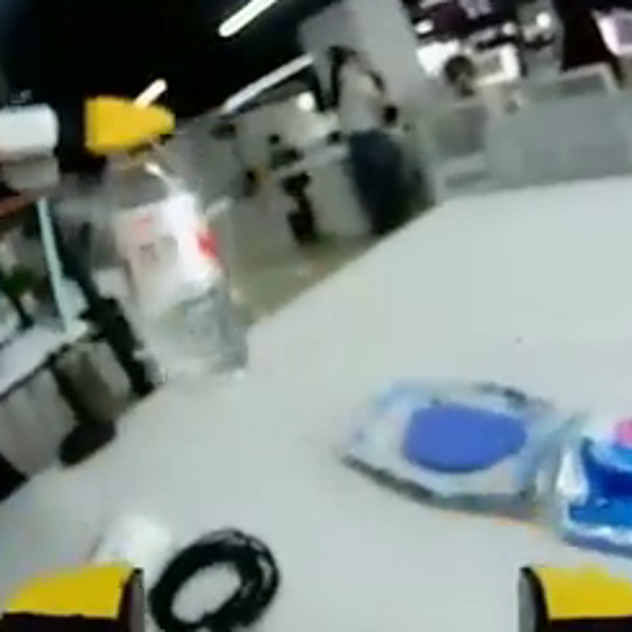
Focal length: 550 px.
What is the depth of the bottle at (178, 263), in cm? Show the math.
Real size ≈ 5.4 cm
Endpoints: (127, 281), (218, 251)
Size in the image = sqrt((218 - 127)^2 + (281 - 251)^2) = 96 px
Distance from the camera = focal length * real size / size in the image = 550 * 5.4 / 96 = 30.9 cm
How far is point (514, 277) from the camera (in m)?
0.685
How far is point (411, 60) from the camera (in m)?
4.433
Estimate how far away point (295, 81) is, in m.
4.646
